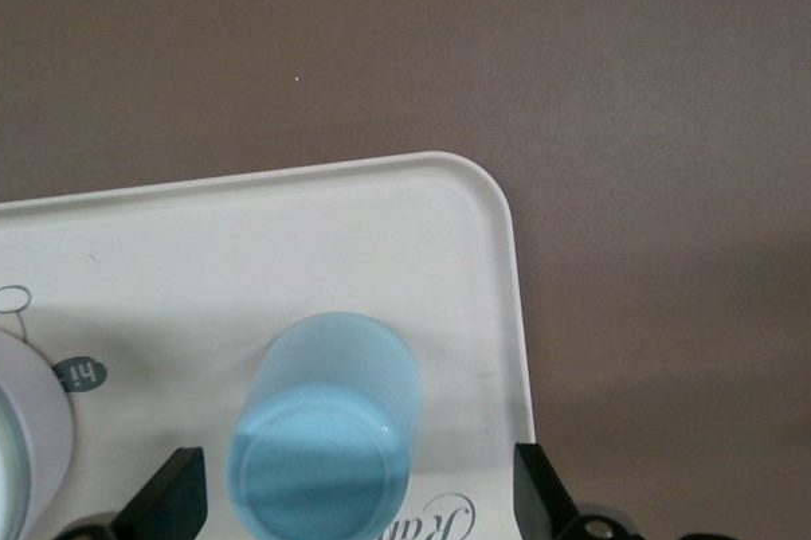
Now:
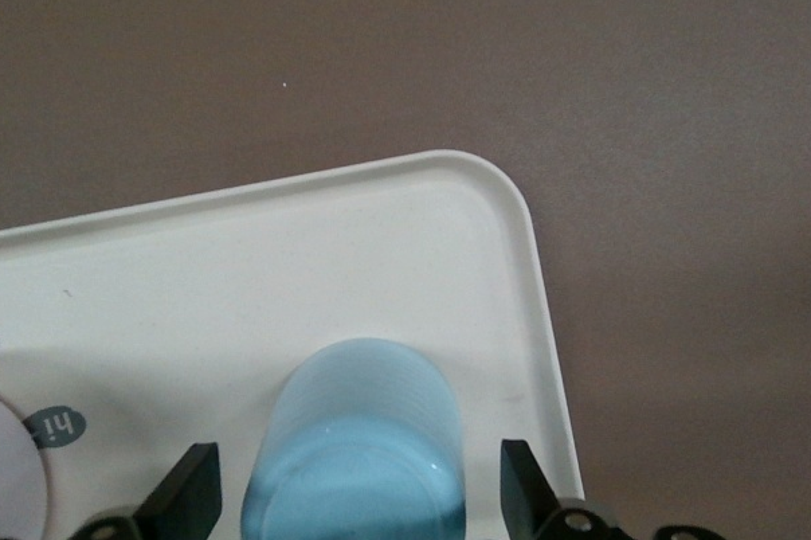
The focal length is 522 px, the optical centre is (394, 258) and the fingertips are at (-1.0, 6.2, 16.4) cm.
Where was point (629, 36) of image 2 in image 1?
[616, 54]
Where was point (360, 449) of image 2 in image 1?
[327, 410]
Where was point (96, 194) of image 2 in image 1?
[120, 170]
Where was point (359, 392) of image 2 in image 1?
[331, 363]
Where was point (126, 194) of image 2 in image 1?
[149, 172]
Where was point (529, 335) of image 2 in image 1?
[502, 320]
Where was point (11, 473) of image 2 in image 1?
[43, 413]
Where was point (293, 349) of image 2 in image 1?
[282, 317]
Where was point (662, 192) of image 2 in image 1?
[634, 200]
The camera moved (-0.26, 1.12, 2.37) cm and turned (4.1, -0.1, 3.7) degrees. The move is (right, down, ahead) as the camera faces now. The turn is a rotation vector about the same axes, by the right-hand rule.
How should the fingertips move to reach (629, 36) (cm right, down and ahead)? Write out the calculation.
Same point in image 1: (616, 54)
Lens distortion: small
Corrected for the turn = (616, 54) rotated by (-4.1, 0.1, -3.7) degrees = (599, 82)
Shift in y = 82 - 36 = 46 px
Pixels from centre = 82 - 258 = -176 px
Depth = (focal length * move down - pixels from centre * move ahead) / shift = (522 * 1.12 - (-176) * 2.37) / 46 = (584.64 - (-417.12)) / 46 = 1001.76 / 46 = 21.8 cm
Right of the camera = (x - centre x) * depth / focal length = (629 - 394) * 21.8 / 522 = 9.8 cm
Down from the camera = (y - centre y) * depth / focal length = (36 - 258) * 21.8 / 522 = -9.3 cm
Offset = (right, down, depth) - fingertips = (9.8, -9.3, 21.8) - (-1.0, 6.2, 16.4) = (10.8, -15.5, 5.4) cm
Would the fingertips close on that exact spot? no
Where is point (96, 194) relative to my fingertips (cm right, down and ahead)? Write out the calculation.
Same point in image 1: (120, 170)
Lens distortion: small
Corrected for the turn = (120, 170) rotated by (-4.1, 0.1, -3.7) degrees = (120, 226)
Shift in y = 226 - 194 = 32 px
Pixels from centre = 226 - 258 = -32 px
Depth = (focal length * move down - pixels from centre * move ahead) / shift = (522 * 1.12 - (-32) * 2.37) / 32 = (584.64 - (-75.84)) / 32 = 660.48 / 32 = 20.6 cm
Right of the camera ≈ -11.9 cm
Down from the camera ≈ -2.6 cm
Offset = (right, down, depth) - fingertips = (-11.9, -2.6, 20.6) - (-1.0, 6.2, 16.4) = (-10.9, -8.8, 4.2) cm
Would the fingertips close on that exact spot? no
